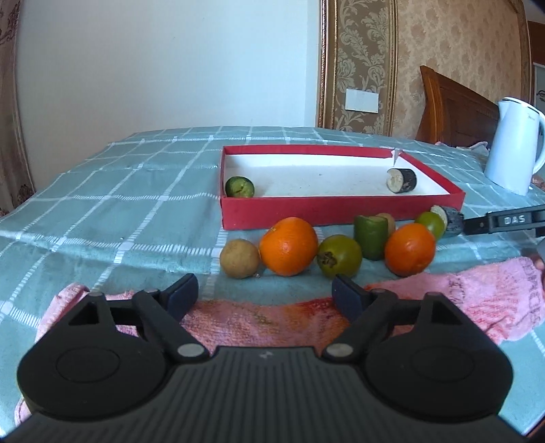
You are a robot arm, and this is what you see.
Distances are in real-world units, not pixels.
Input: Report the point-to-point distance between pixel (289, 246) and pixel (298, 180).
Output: 19.4 cm
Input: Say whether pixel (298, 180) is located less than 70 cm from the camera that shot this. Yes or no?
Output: yes
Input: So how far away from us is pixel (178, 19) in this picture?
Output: 67.5 cm
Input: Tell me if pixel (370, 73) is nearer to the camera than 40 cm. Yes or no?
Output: no
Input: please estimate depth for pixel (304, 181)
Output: 34.1 cm
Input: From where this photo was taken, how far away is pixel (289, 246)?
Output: 16.5 cm
